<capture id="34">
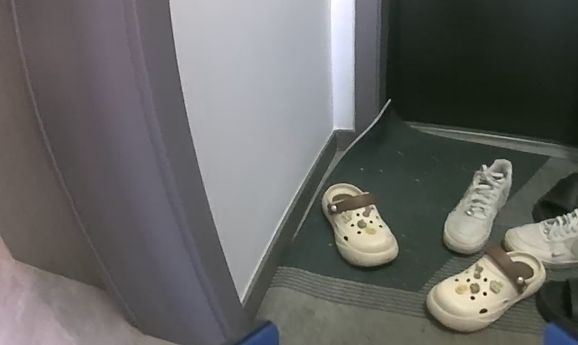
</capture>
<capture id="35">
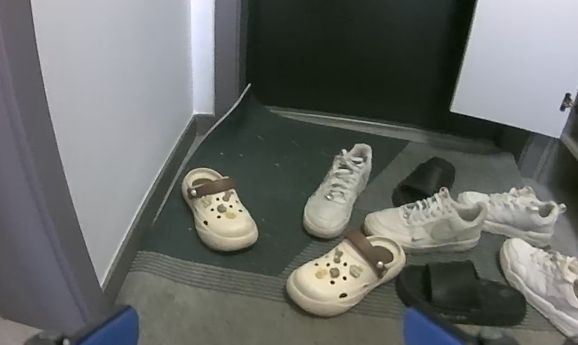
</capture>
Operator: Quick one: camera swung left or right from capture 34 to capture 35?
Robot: right
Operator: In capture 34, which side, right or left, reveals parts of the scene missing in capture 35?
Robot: left
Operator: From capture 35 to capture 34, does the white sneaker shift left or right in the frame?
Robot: right
